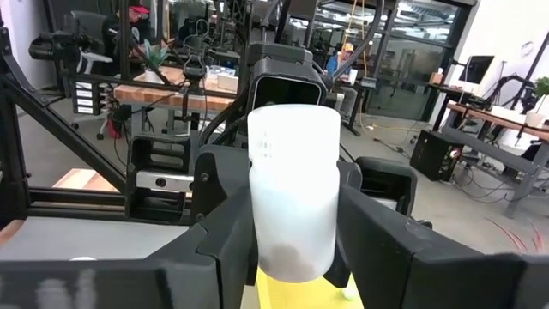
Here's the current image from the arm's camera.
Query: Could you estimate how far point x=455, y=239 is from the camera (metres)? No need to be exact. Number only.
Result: 2.05
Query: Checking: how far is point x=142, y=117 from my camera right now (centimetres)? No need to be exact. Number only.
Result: 150
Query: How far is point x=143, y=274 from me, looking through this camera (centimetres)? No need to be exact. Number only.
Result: 3
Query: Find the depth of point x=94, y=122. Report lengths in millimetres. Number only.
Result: 3033
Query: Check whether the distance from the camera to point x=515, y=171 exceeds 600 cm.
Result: no
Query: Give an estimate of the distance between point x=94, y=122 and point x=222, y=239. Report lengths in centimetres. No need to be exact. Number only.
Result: 356
